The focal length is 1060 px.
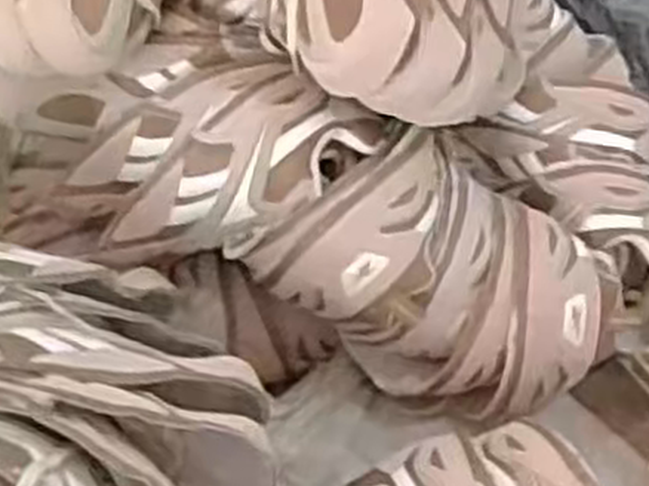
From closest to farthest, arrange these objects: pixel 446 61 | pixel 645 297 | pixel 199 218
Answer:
pixel 446 61 < pixel 199 218 < pixel 645 297

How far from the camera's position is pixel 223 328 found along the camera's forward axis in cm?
87.1

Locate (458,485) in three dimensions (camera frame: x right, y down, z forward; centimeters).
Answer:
(8.6, 15.4, 69.2)

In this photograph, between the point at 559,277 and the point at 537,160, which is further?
the point at 537,160

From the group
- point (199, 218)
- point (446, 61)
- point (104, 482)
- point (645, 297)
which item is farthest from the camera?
point (645, 297)

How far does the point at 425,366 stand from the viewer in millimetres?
847

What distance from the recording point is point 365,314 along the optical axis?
788mm

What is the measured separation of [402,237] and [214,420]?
203 mm

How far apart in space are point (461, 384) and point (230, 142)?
25.4 centimetres

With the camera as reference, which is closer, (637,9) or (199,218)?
(199,218)

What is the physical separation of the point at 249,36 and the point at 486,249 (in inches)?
9.64

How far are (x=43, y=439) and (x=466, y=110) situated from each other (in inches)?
13.73

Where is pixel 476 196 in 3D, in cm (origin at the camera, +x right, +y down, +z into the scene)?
(11.8, -3.6, 82.0)

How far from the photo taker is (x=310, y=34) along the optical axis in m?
0.695

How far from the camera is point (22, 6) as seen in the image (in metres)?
0.729

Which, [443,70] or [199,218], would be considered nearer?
[443,70]

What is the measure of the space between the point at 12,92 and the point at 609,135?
46.8cm

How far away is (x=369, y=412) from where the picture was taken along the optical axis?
904mm

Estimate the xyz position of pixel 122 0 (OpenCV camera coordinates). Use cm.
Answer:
(-13.6, -16.4, 73.0)

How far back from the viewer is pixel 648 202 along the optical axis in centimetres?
83.5

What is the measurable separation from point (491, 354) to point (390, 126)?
188mm

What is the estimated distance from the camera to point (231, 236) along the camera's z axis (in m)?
0.798

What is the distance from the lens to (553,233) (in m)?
0.812
